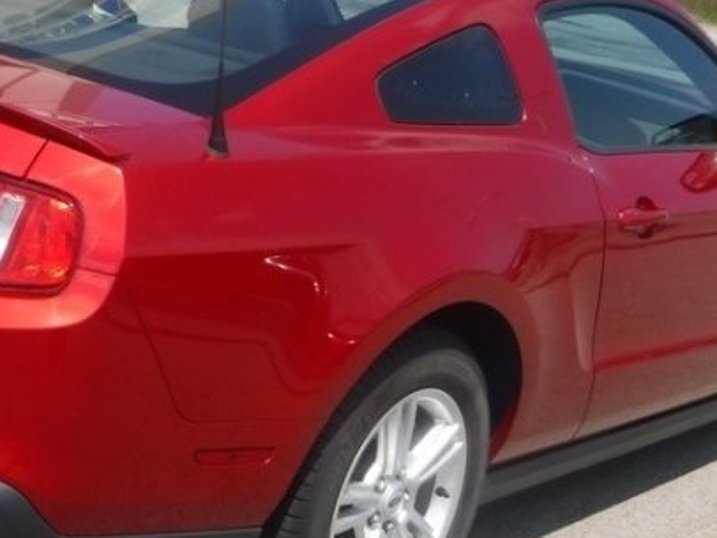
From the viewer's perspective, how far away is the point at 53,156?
3120 mm

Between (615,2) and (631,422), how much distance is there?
1114mm

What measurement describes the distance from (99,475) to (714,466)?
10.4 feet

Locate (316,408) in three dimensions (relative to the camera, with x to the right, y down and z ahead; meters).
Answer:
(-0.08, 0.27, 3.56)

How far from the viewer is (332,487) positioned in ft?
12.1

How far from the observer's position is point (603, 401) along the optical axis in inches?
183

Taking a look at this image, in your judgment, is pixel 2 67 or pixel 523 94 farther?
pixel 523 94

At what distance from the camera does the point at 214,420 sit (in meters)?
3.38

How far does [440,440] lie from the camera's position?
4.04 metres

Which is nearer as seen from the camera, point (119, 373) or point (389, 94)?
point (119, 373)

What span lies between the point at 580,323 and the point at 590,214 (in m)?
0.26

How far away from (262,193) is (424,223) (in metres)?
0.49

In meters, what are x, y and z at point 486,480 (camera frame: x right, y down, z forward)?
(0.30, 0.49, 4.31)

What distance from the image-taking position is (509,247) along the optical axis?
159 inches

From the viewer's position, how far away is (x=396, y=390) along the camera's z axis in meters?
3.79

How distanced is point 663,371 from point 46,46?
1997 mm

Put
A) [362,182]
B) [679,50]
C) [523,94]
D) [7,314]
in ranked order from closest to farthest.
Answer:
1. [7,314]
2. [362,182]
3. [523,94]
4. [679,50]

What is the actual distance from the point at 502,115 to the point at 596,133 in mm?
430

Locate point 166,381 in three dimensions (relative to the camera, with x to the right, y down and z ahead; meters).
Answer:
(-0.34, 0.20, 3.26)

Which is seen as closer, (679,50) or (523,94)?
(523,94)

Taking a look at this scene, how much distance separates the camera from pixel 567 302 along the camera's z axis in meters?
4.31

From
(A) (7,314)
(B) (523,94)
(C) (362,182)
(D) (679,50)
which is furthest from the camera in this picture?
(D) (679,50)

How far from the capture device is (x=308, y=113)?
12.0ft
